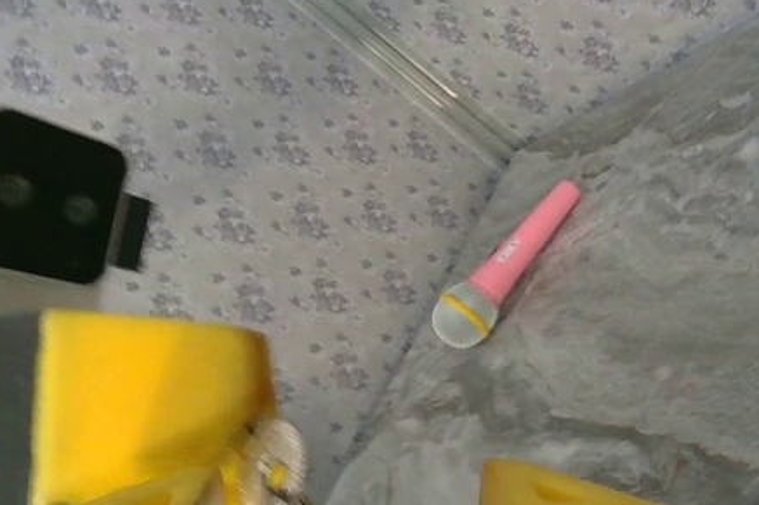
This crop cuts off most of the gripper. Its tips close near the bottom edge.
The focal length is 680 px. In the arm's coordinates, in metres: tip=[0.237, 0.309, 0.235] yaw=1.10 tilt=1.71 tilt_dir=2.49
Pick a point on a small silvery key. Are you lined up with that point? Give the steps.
Small silvery key: at (261, 471)
Going straight down, the gripper lands: below the picture
Error right in the picture ≈ -0.018 m
Error up in the picture ≈ 0.024 m
Picture right, in the arm's axes = (cos(yaw), sin(yaw)) = (cos(1.10), sin(1.10)) = (0.454, 0.891)
Picture up, in the arm's axes = (-sin(yaw), cos(yaw)) = (-0.891, 0.454)
Move = error right × picture right + error up × picture up = -0.018 × (0.454, 0.891) + 0.024 × (-0.891, 0.454) = (-0.030, -0.005) m
Goal = tip + move = (0.237, 0.309) + (-0.030, -0.005) = (0.207, 0.304) m
Distance to move = √((-0.030)² + (-0.005)²) = 0.030 m
Lined up (within 0.02 m)? 0.030 ≥ 0.02, so no
